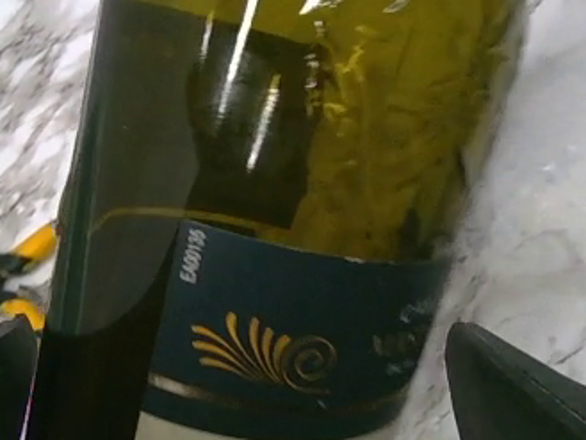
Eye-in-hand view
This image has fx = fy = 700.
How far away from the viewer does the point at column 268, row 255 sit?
10.5 cm
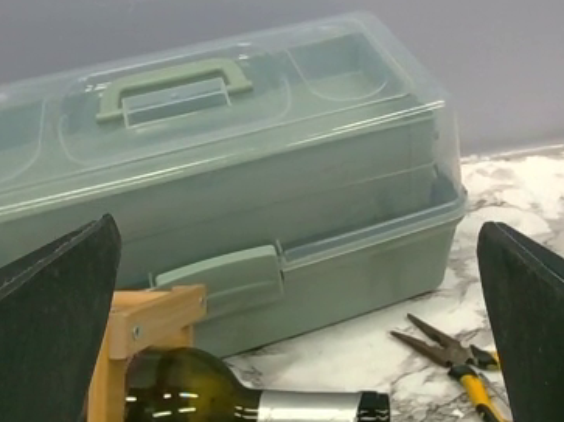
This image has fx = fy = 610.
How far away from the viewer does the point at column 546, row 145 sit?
71.5 cm
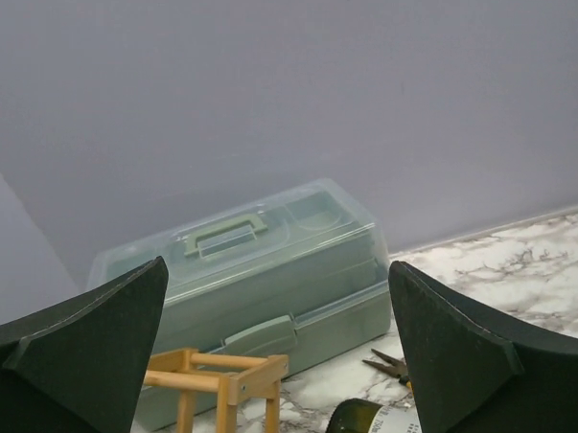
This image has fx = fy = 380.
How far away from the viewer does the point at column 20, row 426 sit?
7.1 cm
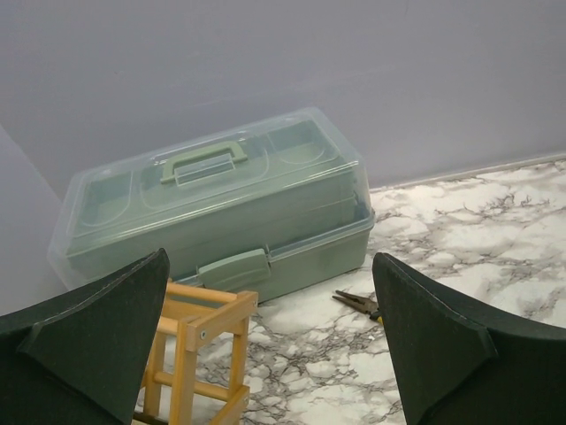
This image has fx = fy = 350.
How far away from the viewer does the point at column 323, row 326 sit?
50.8 cm
